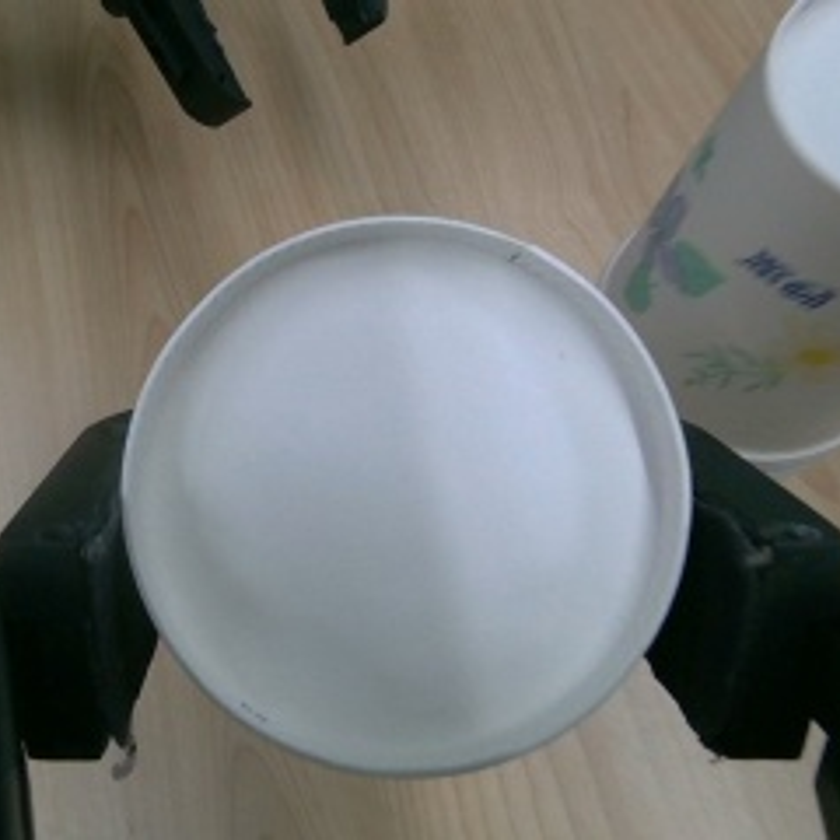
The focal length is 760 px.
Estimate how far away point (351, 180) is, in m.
0.334
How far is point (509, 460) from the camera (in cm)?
8.0
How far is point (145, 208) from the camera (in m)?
0.344
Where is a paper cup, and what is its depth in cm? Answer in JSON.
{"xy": [404, 491], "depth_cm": 8.0}
